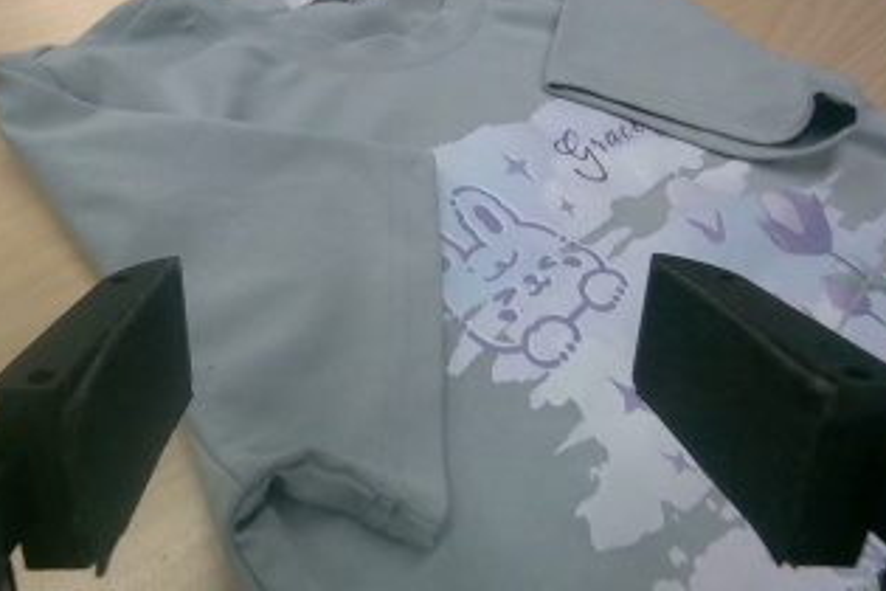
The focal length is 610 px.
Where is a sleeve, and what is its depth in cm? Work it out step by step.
Location: (651, 60)
Endpoints: (565, 3), (808, 151)
Apparent size = √((808 − 565)² + (151 − 3)²) = 285 px
Physical size ≈ 13.7 cm
Distance = focal length × physical size / apparent size = 610 × 13.7 / 285 = 29.3 cm
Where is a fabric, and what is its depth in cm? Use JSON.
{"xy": [319, 133], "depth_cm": 24.3}
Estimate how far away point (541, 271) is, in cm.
21.2
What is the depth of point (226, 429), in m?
0.15
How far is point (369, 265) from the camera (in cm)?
20.7
